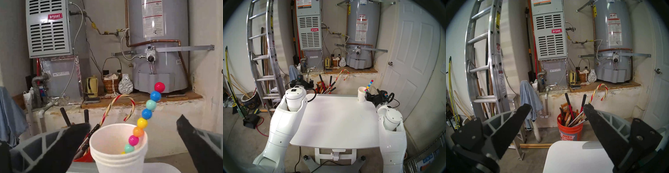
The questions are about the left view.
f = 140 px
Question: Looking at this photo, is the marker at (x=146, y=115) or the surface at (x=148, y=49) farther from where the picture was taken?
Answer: the surface at (x=148, y=49)

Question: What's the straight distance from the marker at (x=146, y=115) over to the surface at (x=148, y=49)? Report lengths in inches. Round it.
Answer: 43 inches

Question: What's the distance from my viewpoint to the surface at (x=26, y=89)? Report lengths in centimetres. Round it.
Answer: 150 centimetres

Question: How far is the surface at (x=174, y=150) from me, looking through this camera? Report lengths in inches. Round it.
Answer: 52 inches

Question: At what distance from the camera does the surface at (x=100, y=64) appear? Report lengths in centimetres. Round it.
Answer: 186 centimetres

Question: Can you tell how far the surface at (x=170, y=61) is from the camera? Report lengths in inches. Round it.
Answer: 48 inches

